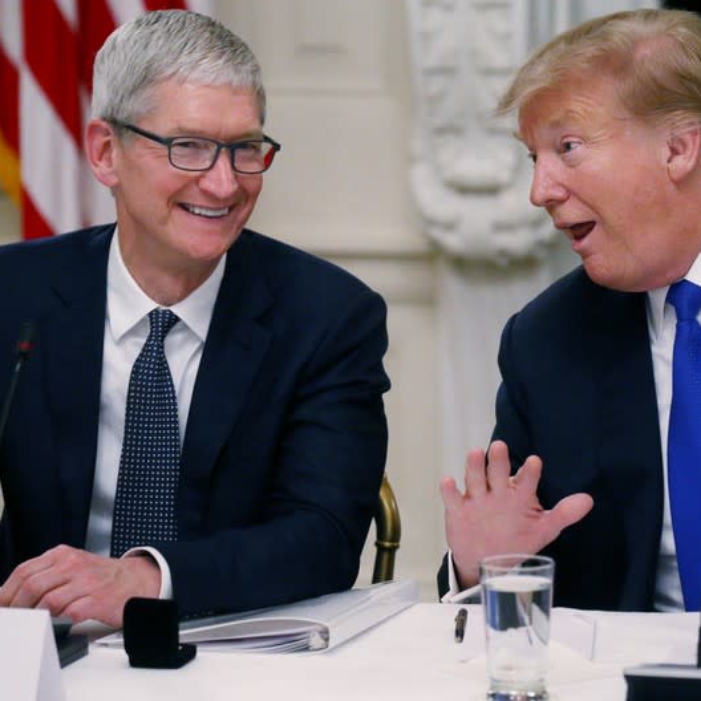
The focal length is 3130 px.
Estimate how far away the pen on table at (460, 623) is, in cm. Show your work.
Endpoints: (462, 608), (457, 643)
True span ≈ 4.0 cm
Span in the image = sqrt((462 - 457)^2 + (643 - 608)^2) = 35 px
Depth = focal length * true span / span in the image = 3130 * 4.0 / 35 = 357.7 cm
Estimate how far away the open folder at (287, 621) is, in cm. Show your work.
Endpoints: (181, 642), (419, 593)
True span ≈ 27.7 cm
Span in the image = sqrt((419 - 181)^2 + (642 - 593)^2) = 243 px
Depth = focal length * true span / span in the image = 3130 * 27.7 / 243 = 356.8 cm
